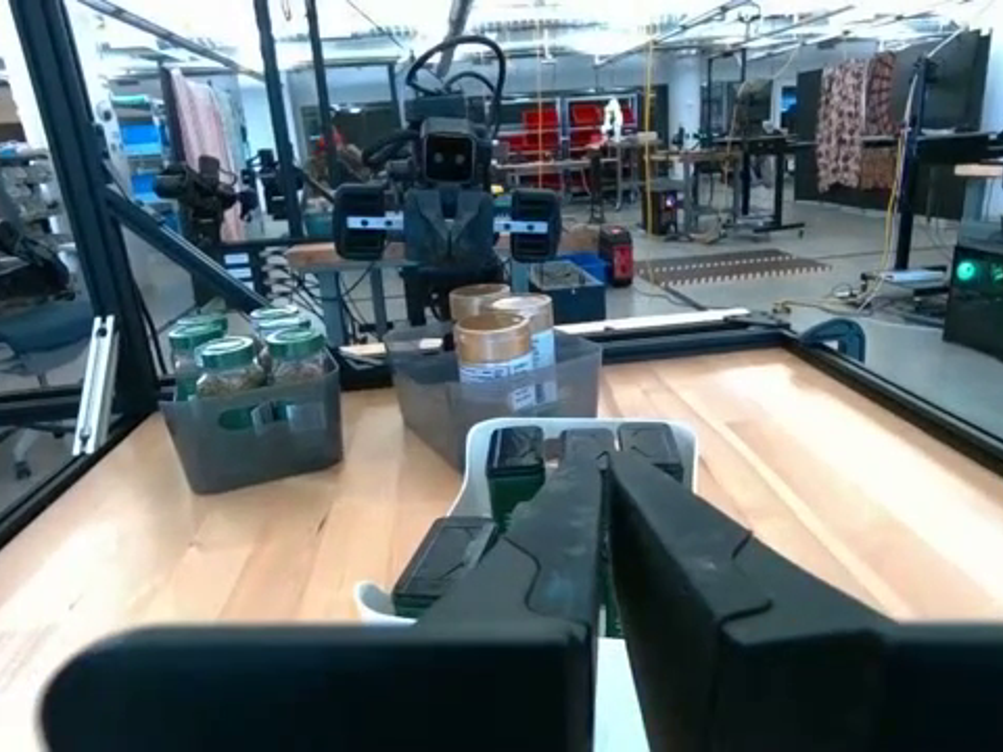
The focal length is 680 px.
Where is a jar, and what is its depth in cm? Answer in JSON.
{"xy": [293, 343], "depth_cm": 54.8}
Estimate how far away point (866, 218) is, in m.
5.207
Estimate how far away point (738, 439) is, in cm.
54.2
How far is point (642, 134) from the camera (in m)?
4.655
